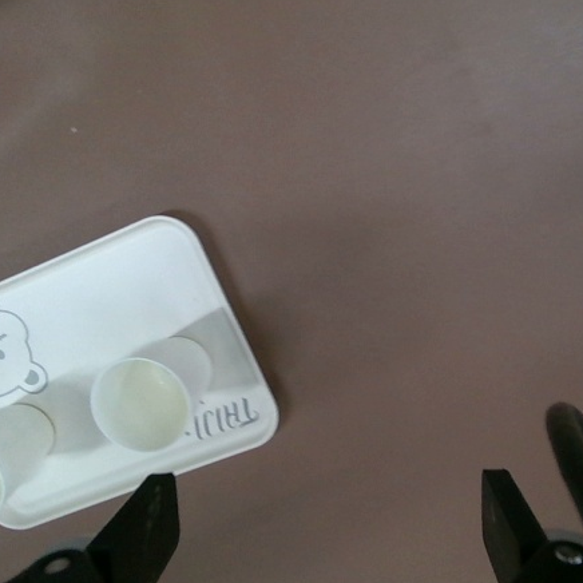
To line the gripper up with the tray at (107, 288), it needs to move 8in left.
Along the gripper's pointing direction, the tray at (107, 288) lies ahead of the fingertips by 11in.
